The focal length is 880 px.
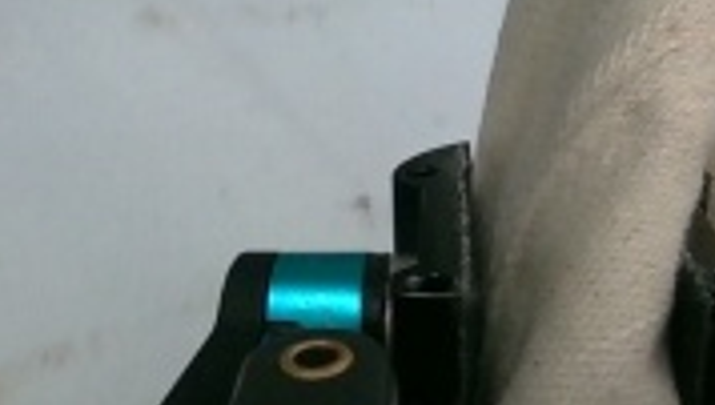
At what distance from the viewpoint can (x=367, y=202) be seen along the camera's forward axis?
0.942 feet

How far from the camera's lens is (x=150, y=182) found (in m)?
0.283

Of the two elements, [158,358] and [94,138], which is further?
[94,138]

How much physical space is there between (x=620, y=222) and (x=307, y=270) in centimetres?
3.1

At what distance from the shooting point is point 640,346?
7.9cm

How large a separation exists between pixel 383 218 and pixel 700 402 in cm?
20.5

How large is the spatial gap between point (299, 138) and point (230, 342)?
0.227 metres

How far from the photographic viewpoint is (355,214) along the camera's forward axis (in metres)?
0.282

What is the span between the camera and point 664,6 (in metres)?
0.087

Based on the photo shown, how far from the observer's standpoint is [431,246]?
91mm

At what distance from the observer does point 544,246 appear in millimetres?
87

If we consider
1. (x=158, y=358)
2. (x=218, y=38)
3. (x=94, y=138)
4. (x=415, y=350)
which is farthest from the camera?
(x=218, y=38)

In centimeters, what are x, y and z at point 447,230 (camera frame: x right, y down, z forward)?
(1.0, 0.3, 9.4)

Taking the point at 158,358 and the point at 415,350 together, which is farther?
the point at 158,358

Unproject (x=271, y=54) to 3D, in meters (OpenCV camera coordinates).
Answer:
(-0.033, -0.058, 0.345)

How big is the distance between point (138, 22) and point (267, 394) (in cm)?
30.5

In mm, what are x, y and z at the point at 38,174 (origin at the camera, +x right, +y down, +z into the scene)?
(-97, -9, 280)

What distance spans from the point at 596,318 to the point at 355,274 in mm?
24

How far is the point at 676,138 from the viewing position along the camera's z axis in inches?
3.29

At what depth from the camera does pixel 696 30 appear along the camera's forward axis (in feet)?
0.283

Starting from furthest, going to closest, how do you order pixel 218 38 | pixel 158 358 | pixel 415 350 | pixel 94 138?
1. pixel 218 38
2. pixel 94 138
3. pixel 158 358
4. pixel 415 350

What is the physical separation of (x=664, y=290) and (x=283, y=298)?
37 millimetres
